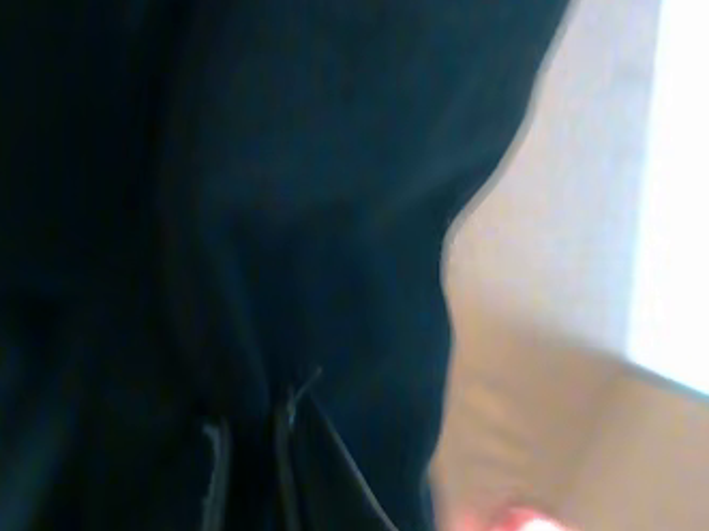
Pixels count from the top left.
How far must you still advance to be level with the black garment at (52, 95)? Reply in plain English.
The forward distance from the fingertips along the gripper's axis to the black garment at (52, 95) is 59 mm.

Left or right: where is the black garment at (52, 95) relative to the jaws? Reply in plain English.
With the gripper as reference, the black garment at (52, 95) sits to the left.

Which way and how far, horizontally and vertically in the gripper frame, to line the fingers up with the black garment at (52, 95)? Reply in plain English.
To center the black garment at (52, 95) on the tool axis, the gripper moves 40 mm left and 30 mm up.

